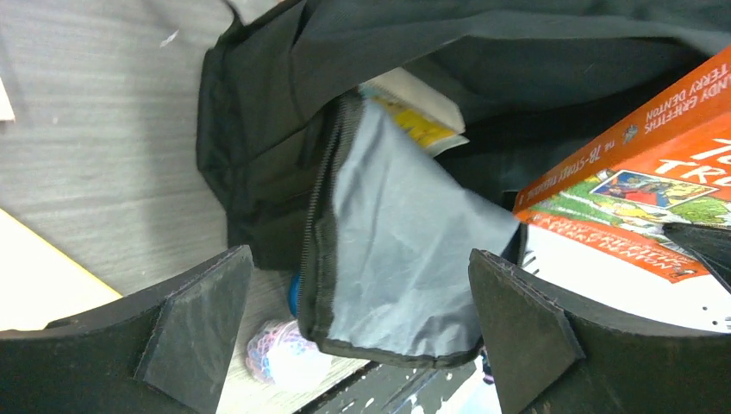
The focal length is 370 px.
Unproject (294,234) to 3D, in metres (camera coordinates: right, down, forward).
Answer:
(-0.053, 0.020, 0.279)

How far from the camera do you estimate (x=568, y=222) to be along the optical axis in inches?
10.08

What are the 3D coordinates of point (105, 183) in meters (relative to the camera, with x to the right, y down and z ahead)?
(-0.202, -0.019, 0.287)

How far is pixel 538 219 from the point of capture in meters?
0.277

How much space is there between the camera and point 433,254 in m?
0.260

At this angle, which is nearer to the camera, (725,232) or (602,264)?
(725,232)

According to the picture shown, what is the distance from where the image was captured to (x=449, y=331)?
0.333m

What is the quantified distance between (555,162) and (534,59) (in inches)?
4.55

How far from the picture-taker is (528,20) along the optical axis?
0.153 meters

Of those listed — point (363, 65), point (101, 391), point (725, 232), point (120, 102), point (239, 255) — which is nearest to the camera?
point (101, 391)

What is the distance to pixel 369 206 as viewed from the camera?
0.681ft

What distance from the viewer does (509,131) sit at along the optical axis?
407 millimetres

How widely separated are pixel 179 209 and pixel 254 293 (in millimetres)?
104

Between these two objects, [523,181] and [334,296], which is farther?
[523,181]

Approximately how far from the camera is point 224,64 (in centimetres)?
34.0

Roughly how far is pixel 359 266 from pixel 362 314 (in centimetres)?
5.7

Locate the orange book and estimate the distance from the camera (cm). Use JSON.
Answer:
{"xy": [634, 156], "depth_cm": 17.0}

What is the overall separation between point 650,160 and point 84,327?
8.36 inches
